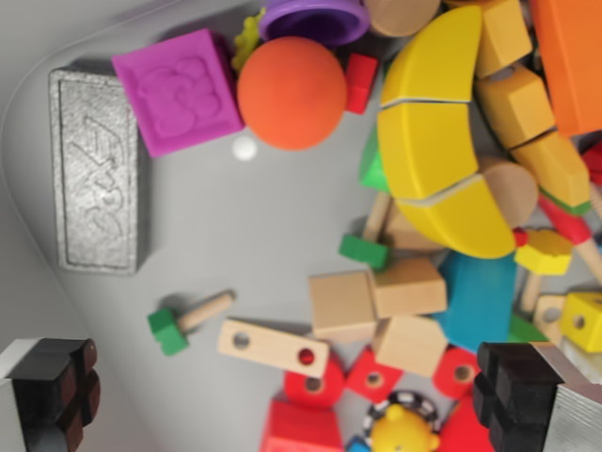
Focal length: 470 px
Operator: Find the true width of the magenta cube. Answer in a sentence.
Robot: The magenta cube measures 5.6 cm across.
Operator: How about the grey embossed block, does it exceed 3.5 cm across?
Robot: Yes.
Operator: Tell me which of the green-headed wooden peg and the magenta cube is more distant from the lens. Answer in a sentence.
Robot: Comparing how far the green-headed wooden peg and the magenta cube are from the camera, the farther is the green-headed wooden peg.
Operator: How long would a straight line from the segmented yellow banana near (437,141) to the grey bin near (234,246) be? Answer in a sentence.
Robot: The distance of the segmented yellow banana from the grey bin is about 15.7 cm.
Operator: wondering how long the grey embossed block is
Answer in a sentence.
Robot: The longest measurement of the grey embossed block is around 12.2 cm.
